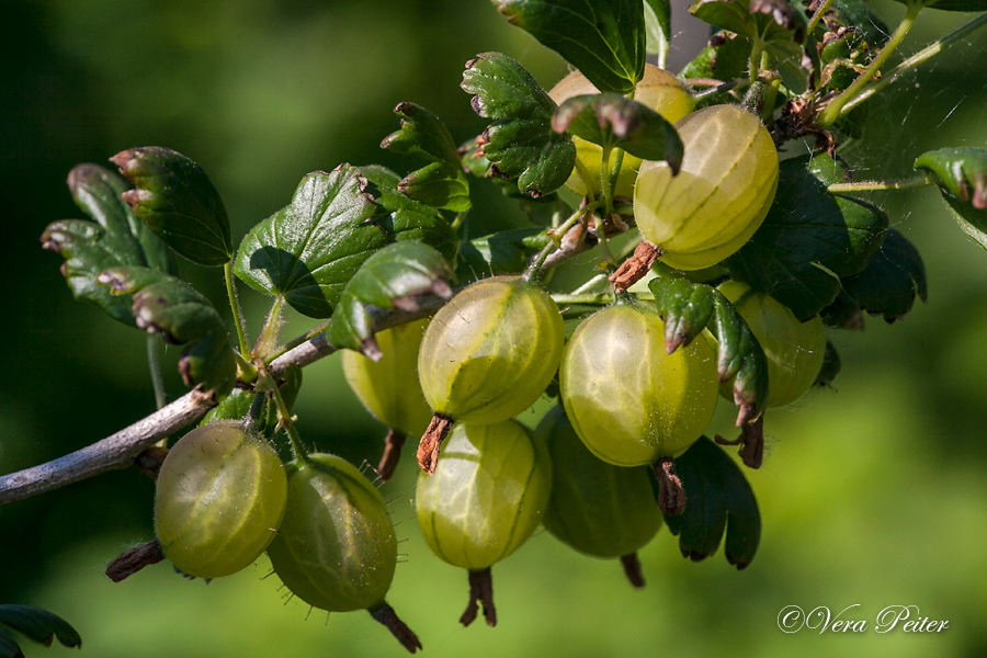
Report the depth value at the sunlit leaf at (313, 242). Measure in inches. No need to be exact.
The depth is 5 in.
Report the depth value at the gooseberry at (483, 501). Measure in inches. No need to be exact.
The depth is 5 in.
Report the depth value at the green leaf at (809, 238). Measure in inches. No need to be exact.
The depth is 5 in.
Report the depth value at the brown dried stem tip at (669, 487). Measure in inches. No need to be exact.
The depth is 5 in.
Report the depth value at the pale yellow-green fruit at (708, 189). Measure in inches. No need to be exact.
The depth is 4 in.
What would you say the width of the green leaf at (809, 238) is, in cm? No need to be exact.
Best guess: 2 cm.
